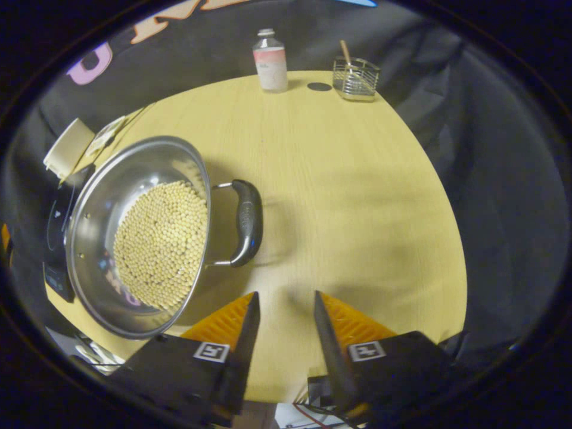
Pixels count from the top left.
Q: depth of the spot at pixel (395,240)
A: approx. 198 millimeters
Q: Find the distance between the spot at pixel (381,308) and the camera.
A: approx. 167 millimeters
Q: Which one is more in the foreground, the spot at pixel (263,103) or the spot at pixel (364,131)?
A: the spot at pixel (364,131)
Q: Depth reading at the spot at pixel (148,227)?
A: approx. 221 millimeters
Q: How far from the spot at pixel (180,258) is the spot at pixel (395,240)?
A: approx. 257 millimeters
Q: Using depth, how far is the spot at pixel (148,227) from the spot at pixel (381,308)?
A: approx. 320 millimeters
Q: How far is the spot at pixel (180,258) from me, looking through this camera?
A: approx. 200 millimeters
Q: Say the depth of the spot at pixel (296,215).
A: approx. 219 millimeters
